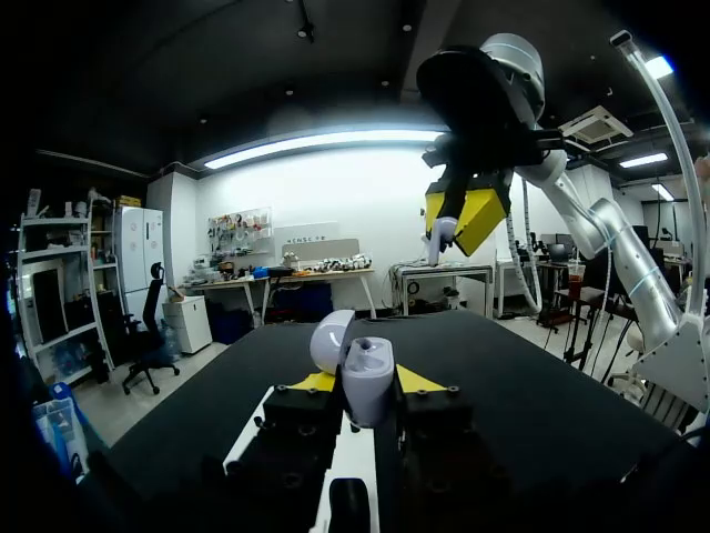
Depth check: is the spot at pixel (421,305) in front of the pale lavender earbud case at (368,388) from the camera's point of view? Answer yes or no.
no
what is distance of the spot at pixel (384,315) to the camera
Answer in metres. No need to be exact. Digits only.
3.2
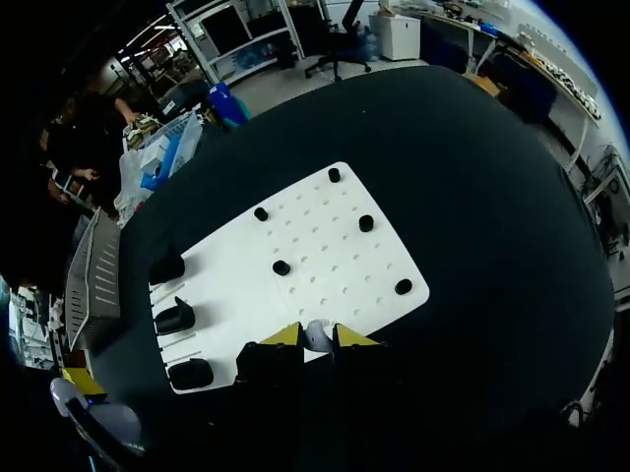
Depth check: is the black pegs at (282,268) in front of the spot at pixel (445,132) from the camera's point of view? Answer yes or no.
yes
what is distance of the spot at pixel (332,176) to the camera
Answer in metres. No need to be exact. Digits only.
0.2
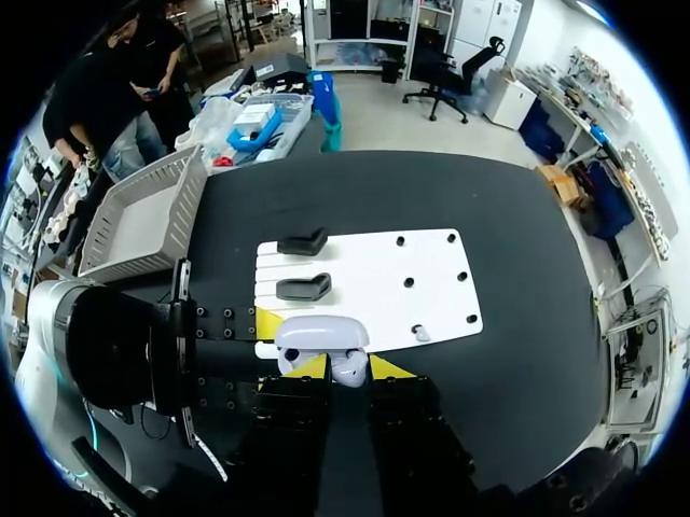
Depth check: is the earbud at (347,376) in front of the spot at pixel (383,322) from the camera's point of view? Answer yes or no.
yes
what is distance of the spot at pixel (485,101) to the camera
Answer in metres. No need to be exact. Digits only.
1.6
